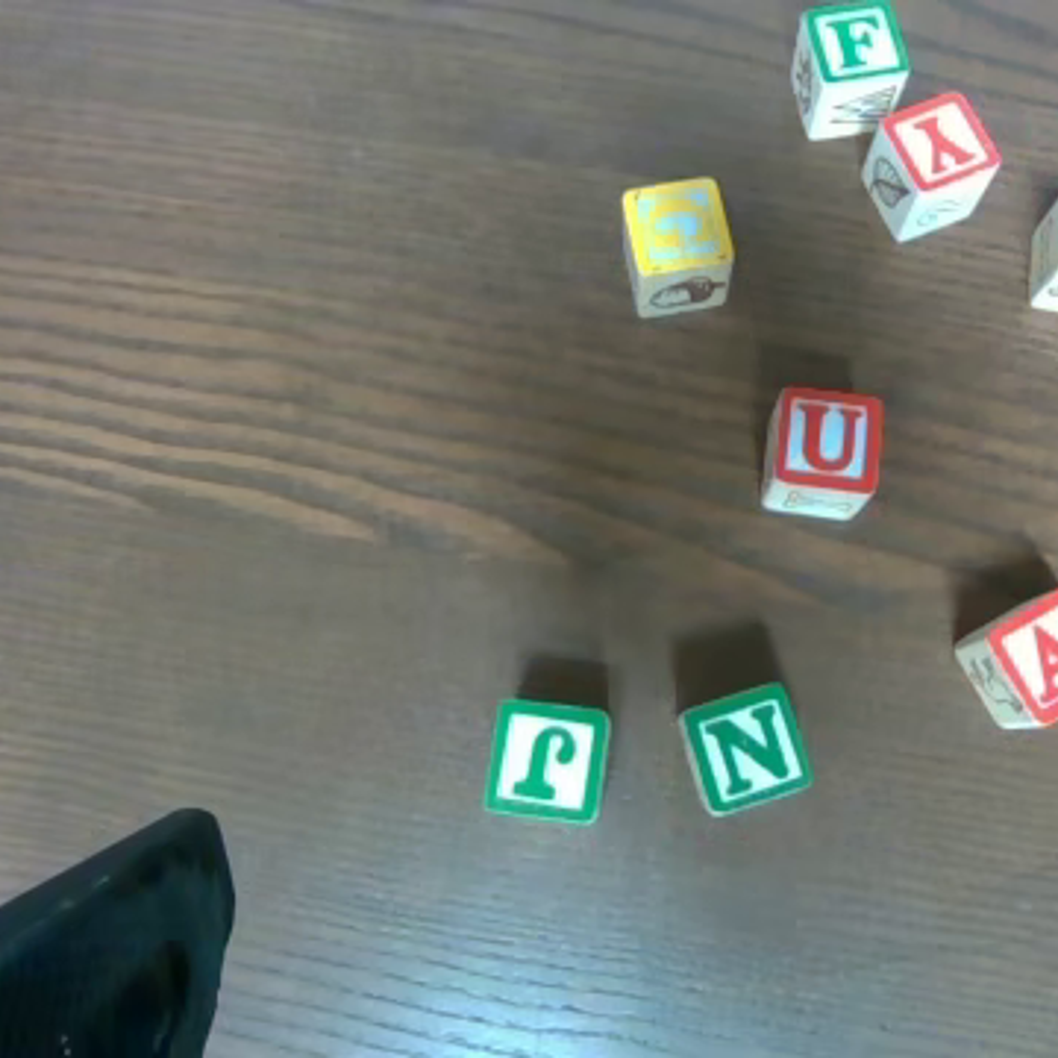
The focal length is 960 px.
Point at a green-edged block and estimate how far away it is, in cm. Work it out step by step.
Location: (750, 762)
Endpoints: (691, 767), (800, 733)
Apparent size = √((800 - 691)² + (767 - 733)²) = 114 px
Actual size ≈ 3.1 cm
Depth = focal length × actual size / apparent size = 960 × 3.1 / 114 = 26.1 cm
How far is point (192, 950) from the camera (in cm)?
8.9
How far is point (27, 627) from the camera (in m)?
0.291
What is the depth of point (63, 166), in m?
0.329
